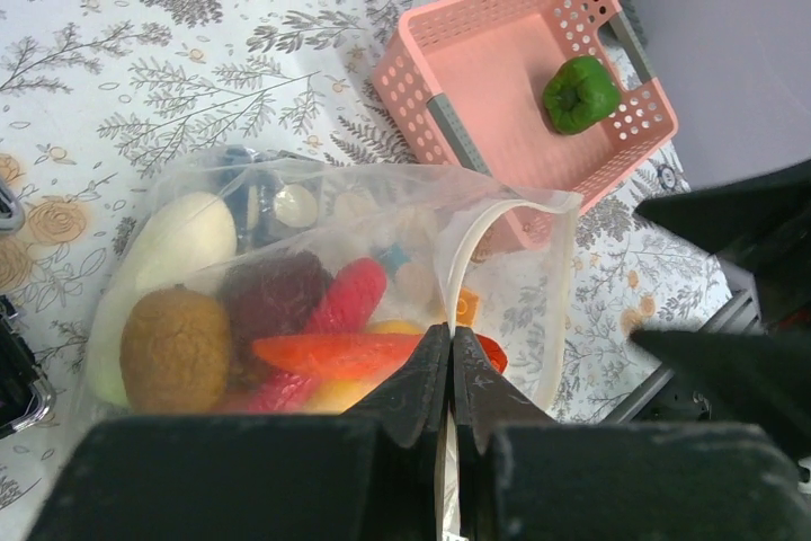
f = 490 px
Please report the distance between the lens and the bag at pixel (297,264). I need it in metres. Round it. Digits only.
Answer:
0.29
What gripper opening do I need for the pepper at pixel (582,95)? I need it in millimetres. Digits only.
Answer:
72
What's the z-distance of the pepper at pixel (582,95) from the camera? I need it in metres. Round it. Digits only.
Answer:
0.50
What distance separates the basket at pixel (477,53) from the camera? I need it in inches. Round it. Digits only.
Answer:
20
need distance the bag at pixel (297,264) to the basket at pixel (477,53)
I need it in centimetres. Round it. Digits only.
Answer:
33
